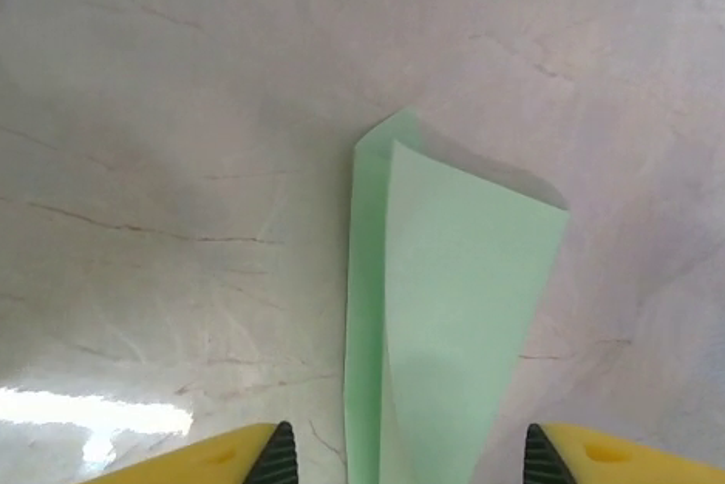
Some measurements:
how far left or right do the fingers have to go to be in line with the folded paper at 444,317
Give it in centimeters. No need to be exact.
Roughly 1 cm to the right.
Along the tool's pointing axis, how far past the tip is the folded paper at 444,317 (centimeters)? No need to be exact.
Around 6 cm forward.
